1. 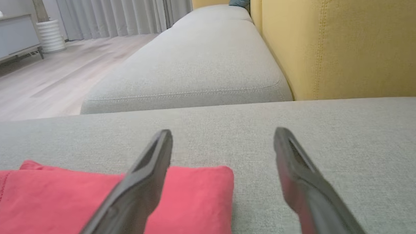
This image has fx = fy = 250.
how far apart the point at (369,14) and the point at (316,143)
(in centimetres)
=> It's about 31.4 cm.
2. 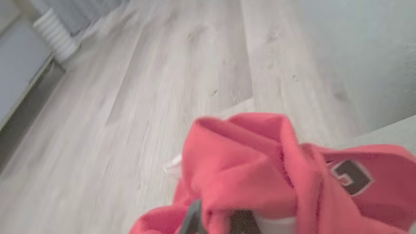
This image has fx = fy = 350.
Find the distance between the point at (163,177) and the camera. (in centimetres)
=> Roughly 110.7 cm from the viewpoint.
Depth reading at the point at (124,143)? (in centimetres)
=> Estimated at 143.0 cm.
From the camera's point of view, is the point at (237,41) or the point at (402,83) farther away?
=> It's the point at (237,41).
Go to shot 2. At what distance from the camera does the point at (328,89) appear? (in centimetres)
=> 101.2 cm.
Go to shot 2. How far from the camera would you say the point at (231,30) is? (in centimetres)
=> It's 170.4 cm away.
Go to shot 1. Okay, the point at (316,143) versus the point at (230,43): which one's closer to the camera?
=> The point at (316,143) is nearer the lens.
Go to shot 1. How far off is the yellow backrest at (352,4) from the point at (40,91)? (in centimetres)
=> Roughly 206.1 cm in a straight line.
